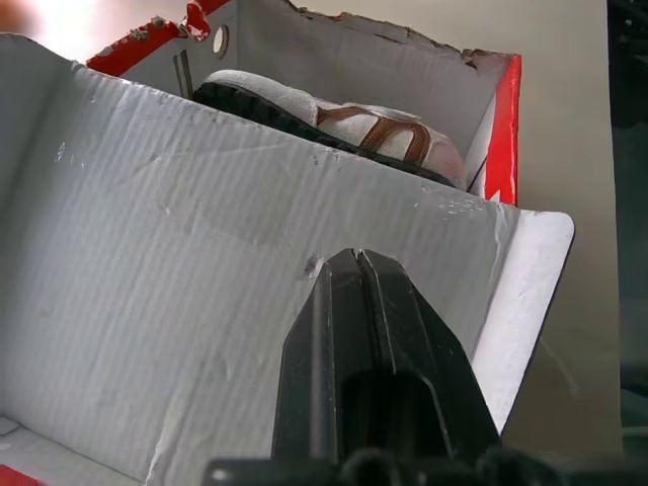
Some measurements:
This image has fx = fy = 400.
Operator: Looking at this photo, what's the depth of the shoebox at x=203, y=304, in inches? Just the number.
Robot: 5.2
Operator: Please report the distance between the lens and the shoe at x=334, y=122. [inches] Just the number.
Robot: 6.5
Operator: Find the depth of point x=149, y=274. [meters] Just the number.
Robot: 0.133
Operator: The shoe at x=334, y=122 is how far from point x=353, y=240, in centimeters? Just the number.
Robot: 6.0
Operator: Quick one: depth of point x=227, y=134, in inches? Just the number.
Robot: 5.5
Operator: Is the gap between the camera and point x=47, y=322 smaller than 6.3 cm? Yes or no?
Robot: no
